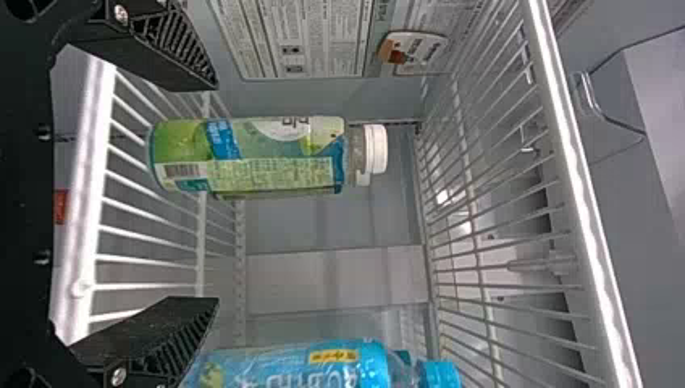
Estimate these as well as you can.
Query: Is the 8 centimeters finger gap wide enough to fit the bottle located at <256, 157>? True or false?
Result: True.
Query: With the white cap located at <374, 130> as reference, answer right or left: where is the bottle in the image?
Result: left
